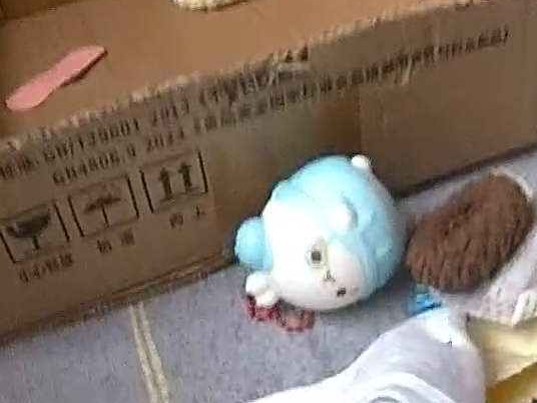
- Is the light blue plush toy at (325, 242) more than 30 mm in width?
(1) No (2) Yes
- 2
- Image-space vertical direction needed to move the small pink strip onto the light blue plush toy: up or down?
(1) down (2) up
- 1
- left or right: which way does the small pink strip go to reach the cardboard box at (397, 33)?
(1) left (2) right
- 2
- in this photo, which way does the small pink strip have to slide to end up at the light blue plush toy: right or left?
(1) left (2) right
- 2
- The small pink strip is the goal; which way does the cardboard box at (397, 33) move relative to the camera: farther or closer?
(1) closer (2) farther
- 2
